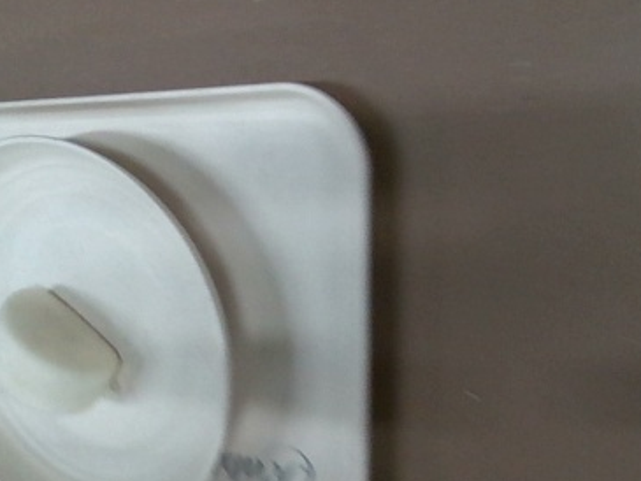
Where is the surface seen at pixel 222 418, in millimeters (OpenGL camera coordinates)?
(-45, -81, -302)

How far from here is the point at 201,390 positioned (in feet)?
1.01

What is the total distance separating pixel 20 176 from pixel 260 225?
0.426ft

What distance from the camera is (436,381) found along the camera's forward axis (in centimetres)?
26.9

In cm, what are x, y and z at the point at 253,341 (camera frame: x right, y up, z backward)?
(-2.9, -4.4, -29.4)

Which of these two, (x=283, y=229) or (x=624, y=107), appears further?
(x=283, y=229)

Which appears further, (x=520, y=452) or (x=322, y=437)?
(x=322, y=437)

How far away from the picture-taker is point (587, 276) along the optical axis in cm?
24.0

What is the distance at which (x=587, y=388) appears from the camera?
9.67 inches

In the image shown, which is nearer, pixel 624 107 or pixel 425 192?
pixel 624 107

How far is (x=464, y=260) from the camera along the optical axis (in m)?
0.26

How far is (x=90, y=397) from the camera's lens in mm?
332

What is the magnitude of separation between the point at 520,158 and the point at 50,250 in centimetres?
22.4

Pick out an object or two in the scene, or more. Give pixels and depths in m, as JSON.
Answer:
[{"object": "bun", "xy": [57, 344], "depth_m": 0.327}, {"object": "plate", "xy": [144, 251], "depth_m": 0.307}, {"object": "tray", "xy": [309, 225], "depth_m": 0.275}]

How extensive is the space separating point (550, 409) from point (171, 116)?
194 millimetres

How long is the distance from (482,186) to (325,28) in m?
0.08

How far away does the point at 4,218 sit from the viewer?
13.13 inches

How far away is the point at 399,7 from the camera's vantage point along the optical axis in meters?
0.25
